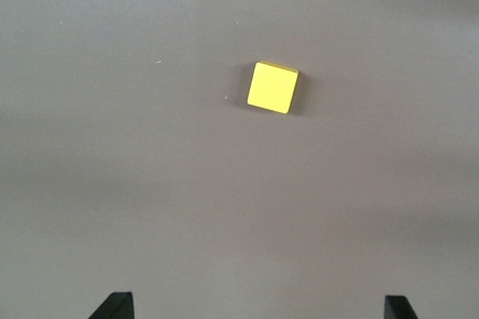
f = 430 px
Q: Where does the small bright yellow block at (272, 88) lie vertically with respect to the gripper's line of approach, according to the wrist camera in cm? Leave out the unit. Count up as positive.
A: 9.3
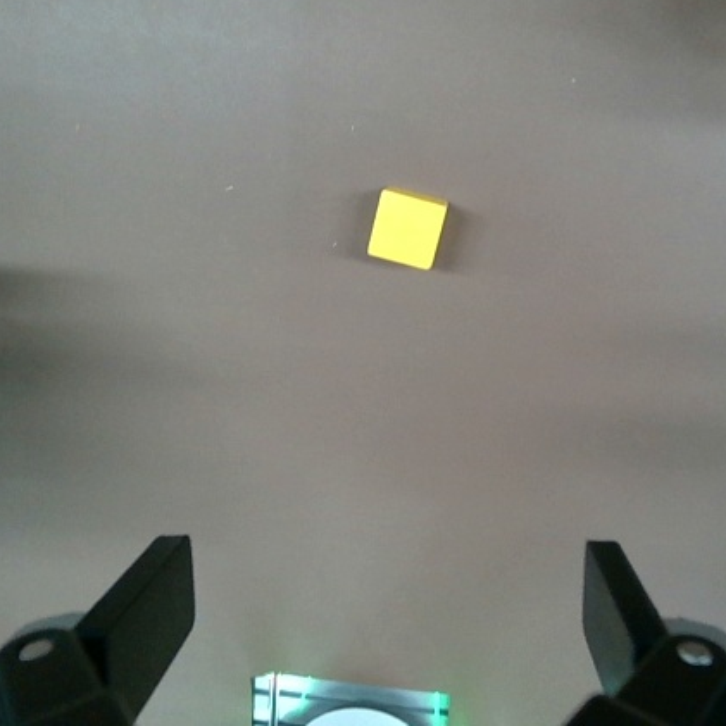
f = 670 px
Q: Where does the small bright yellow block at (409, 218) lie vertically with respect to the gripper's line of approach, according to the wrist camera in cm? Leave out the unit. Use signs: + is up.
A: 9.2
